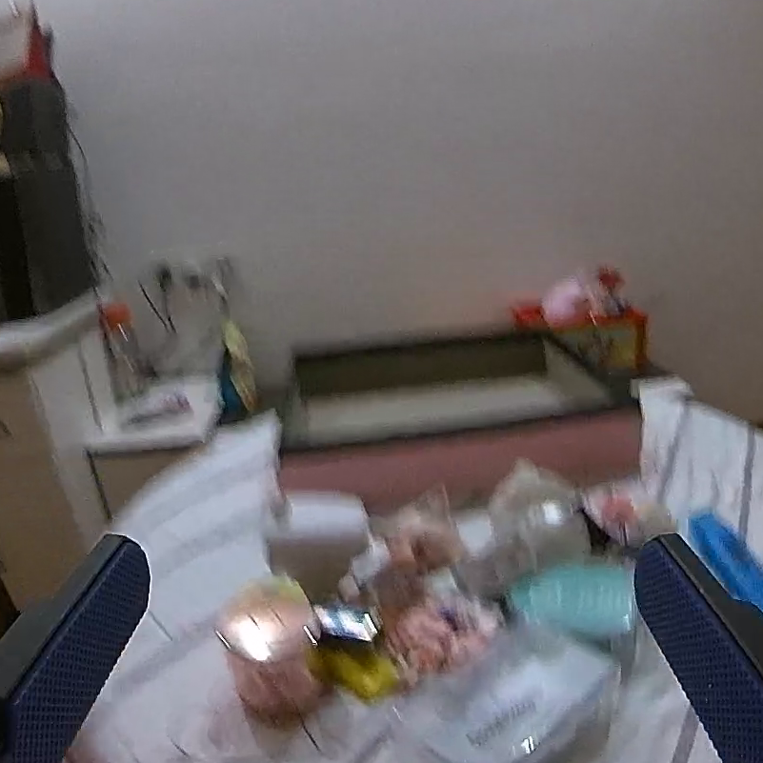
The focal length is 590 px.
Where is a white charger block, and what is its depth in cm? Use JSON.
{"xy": [313, 534], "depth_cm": 29.6}
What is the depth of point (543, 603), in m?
0.269
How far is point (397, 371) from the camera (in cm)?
63.9
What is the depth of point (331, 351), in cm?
63.4
